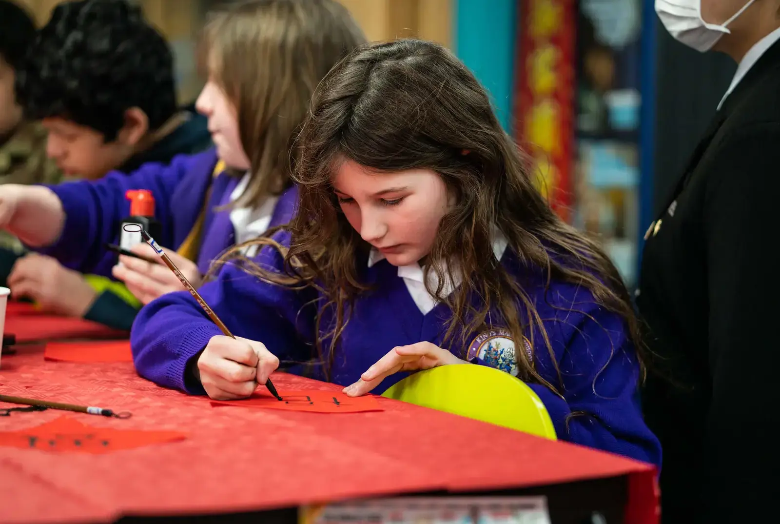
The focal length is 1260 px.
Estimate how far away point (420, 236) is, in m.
1.280
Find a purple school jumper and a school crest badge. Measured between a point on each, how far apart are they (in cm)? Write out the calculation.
Purple school jumper: pixel (407, 325), depth ~ 134.1 cm
School crest badge: pixel (497, 350), depth ~ 130.1 cm
Difference in the image plane ~ 9.6 cm
Depth difference = 134.1 - 130.1 = 4.0 cm
Straight-line distance = sqrt(difference in the image plane**2 + depth difference**2) = sqrt(9.6**2 + 4.0**2) = 10.4 cm
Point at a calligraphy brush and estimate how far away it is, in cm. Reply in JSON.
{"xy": [190, 290], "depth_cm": 125.1}
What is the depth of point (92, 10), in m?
1.815
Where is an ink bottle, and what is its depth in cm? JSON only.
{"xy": [139, 218], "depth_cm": 154.1}
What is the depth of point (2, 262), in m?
1.791
